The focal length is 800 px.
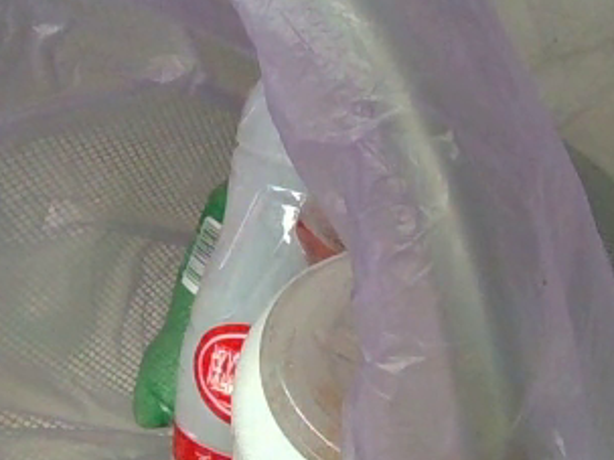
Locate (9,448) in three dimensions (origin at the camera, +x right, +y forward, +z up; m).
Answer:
(-0.113, 0.304, -0.083)

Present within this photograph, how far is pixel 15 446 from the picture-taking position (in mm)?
306

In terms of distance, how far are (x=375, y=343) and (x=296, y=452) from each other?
53 millimetres

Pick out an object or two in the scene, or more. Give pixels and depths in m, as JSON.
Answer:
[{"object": "lavender bag", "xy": [373, 124], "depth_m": 0.100}]

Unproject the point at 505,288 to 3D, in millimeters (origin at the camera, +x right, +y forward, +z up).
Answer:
(26, 103, -8)

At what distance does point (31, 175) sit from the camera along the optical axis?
0.296 m

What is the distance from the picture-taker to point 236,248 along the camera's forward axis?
26.7 cm

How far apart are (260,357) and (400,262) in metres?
0.064

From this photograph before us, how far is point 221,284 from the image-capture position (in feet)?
0.883

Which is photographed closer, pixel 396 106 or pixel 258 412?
pixel 396 106

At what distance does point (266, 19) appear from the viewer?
10.4cm

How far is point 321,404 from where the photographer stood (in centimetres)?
15.0

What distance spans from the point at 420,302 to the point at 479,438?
0.061 ft

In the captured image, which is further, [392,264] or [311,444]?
[311,444]

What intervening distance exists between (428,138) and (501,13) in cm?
31.5

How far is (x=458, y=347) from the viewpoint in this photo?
100 mm

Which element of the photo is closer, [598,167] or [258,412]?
[258,412]

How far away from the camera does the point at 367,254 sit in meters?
0.102
